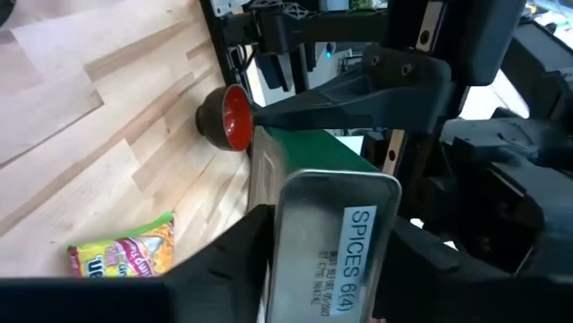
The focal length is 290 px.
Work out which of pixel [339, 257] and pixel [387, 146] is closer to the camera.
pixel [339, 257]
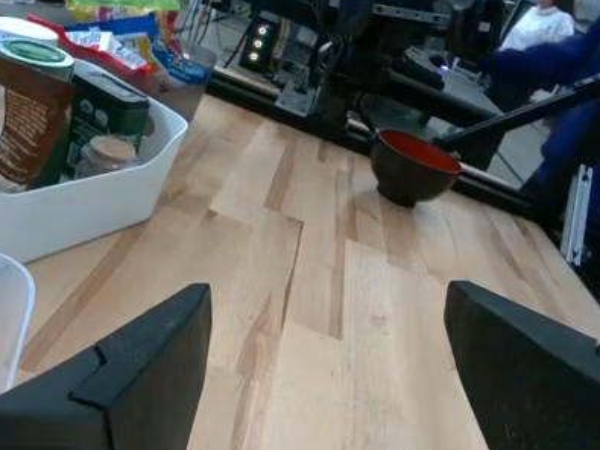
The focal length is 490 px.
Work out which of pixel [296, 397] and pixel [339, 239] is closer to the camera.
pixel [296, 397]
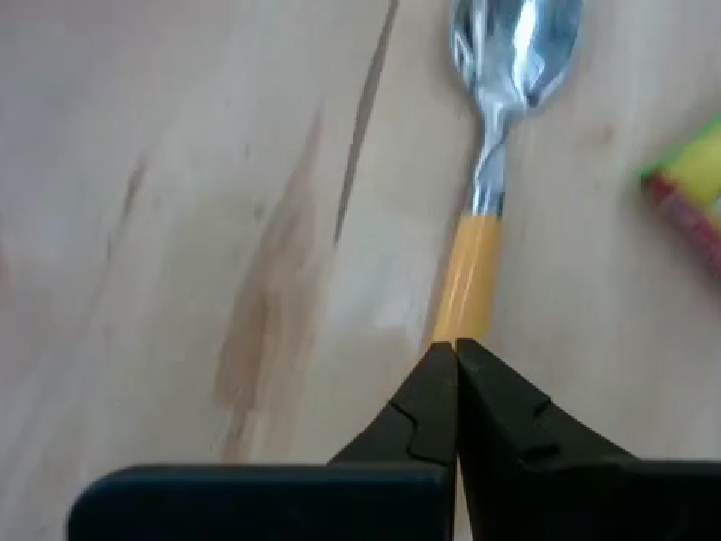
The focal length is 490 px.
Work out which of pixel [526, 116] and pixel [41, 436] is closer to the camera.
pixel [41, 436]
